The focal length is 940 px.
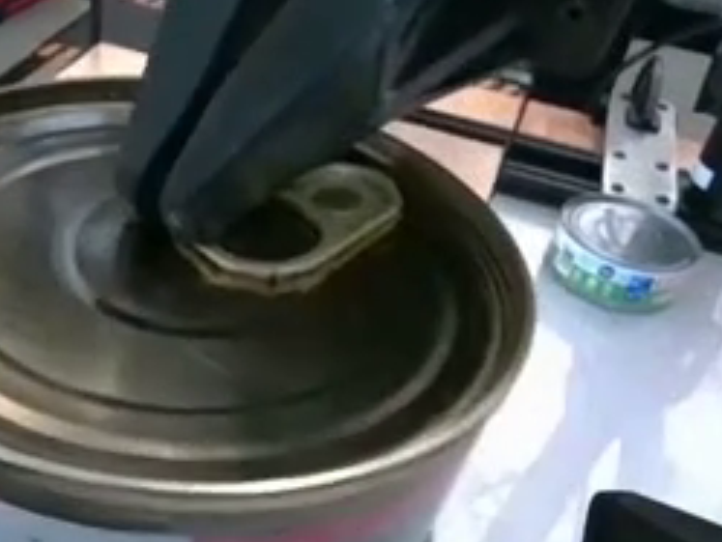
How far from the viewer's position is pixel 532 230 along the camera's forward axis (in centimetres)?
69.1

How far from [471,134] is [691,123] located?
19.9 cm

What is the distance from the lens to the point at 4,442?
0.081m

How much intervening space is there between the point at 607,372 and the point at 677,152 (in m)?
0.282

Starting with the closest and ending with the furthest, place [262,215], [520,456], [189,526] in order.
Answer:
[189,526]
[262,215]
[520,456]

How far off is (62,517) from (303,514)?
0.90 inches

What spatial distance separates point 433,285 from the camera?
12.1 centimetres

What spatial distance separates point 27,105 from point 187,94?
24mm

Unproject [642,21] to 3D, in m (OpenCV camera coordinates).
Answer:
(0.039, -0.035, 0.150)

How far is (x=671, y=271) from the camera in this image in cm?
62.9

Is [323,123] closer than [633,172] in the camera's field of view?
Yes

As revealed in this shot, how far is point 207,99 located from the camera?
136 millimetres

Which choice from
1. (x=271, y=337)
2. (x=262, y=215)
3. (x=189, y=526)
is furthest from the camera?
(x=262, y=215)

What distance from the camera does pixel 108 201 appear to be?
0.123 m

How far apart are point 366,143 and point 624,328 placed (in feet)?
1.638

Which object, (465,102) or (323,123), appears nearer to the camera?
(323,123)

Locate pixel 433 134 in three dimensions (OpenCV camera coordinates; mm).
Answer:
(50, -102, 753)

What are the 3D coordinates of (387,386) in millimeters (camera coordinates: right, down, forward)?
(2, 12, 103)

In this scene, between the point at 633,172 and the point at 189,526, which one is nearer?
the point at 189,526

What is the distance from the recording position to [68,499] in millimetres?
81

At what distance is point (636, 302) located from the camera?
24.85 inches

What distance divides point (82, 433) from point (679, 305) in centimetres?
61.2

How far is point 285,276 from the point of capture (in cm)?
11.6
